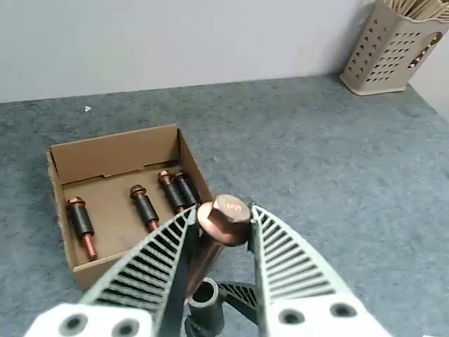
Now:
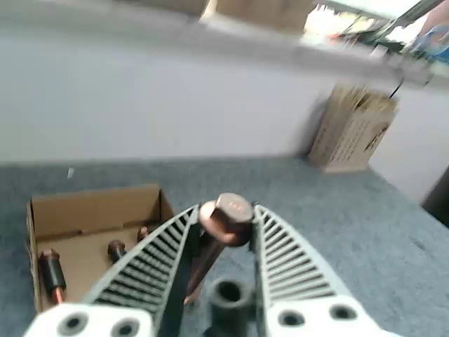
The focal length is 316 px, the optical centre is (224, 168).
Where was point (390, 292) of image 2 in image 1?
[411, 229]
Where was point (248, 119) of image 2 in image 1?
[273, 38]
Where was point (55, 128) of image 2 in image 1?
[65, 63]
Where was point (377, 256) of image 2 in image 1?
[403, 192]
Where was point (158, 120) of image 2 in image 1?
[173, 46]
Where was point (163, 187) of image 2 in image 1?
[181, 125]
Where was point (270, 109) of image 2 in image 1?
[300, 24]
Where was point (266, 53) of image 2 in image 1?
out of view
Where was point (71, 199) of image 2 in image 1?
[89, 146]
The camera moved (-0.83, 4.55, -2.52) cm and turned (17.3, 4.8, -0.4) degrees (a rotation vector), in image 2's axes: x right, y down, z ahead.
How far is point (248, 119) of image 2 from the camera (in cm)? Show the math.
In image 1: (273, 38)
Lens distortion: small
Corrected for the turn = (273, 38) rotated by (-17.3, -4.8, 0.4) degrees = (244, 141)
Disparity in y = 141 - 119 = 22 px
Pixels from centre = 141 - 168 = -27 px
Depth = (focal length * move down - pixels from centre * move ahead) / disparity = (316 * 4.55 - (-27) * (-2.52)) / 22 = (1437.8 - 68.04) / 22 = 1369.76 / 22 = 62.3 cm
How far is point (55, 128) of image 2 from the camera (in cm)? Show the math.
In image 1: (65, 63)
Lens distortion: small
Corrected for the turn = (65, 63) rotated by (-17.3, -4.8, 0.4) degrees = (40, 159)
Disparity in y = 159 - 128 = 31 px
Pixels from centre = 159 - 168 = -9 px
Depth = (focal length * move down - pixels from centre * move ahead) / disparity = (316 * 4.55 - (-9) * (-2.52)) / 31 = (1437.8 - 22.68) / 31 = 1415.12 / 31 = 45.6 cm
